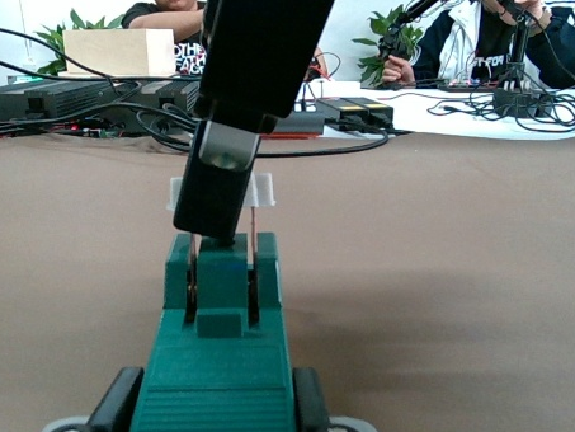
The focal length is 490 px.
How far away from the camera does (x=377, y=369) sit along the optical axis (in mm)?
196

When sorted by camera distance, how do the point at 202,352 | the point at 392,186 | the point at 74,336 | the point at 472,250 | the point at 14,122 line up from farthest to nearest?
the point at 14,122
the point at 392,186
the point at 472,250
the point at 74,336
the point at 202,352

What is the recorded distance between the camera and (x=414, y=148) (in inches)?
22.66

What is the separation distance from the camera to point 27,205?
372 millimetres

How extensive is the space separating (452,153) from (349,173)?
5.74 inches

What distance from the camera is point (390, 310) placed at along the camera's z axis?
0.783 ft

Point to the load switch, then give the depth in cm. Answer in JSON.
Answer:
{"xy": [213, 386], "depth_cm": 13.6}

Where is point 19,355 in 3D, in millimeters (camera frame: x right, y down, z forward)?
(-112, 58, 196)

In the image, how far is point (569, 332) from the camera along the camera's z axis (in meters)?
0.22

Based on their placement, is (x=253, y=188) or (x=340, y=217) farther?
(x=340, y=217)

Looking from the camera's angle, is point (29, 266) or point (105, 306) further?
point (29, 266)

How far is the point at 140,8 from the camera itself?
1667 mm

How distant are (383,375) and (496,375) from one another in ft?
0.14

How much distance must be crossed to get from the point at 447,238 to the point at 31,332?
24.9 centimetres

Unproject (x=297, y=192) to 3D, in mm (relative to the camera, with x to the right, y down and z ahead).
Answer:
(8, -19, 414)

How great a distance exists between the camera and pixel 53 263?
0.28m

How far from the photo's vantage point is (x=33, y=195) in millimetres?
396

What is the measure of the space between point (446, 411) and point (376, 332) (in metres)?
0.05
